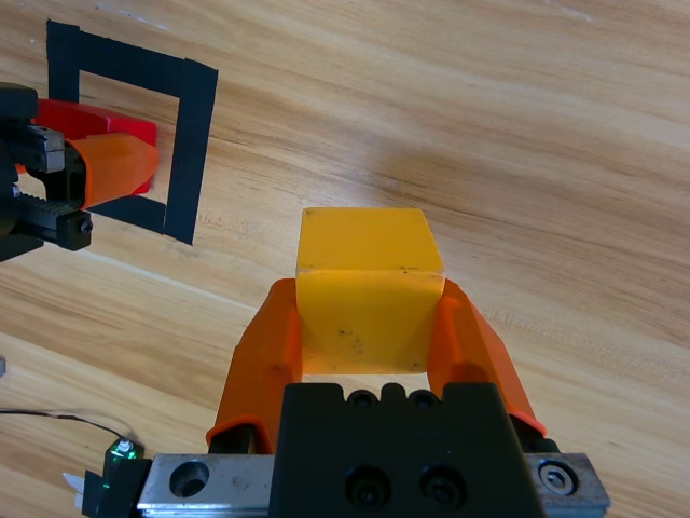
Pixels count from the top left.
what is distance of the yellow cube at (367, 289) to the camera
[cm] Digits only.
11.9
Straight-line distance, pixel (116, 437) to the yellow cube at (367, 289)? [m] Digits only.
0.310
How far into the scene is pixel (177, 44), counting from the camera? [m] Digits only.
0.222
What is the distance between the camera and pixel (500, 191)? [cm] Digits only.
21.7
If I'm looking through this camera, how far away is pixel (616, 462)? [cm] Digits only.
25.8
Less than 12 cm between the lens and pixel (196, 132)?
nope
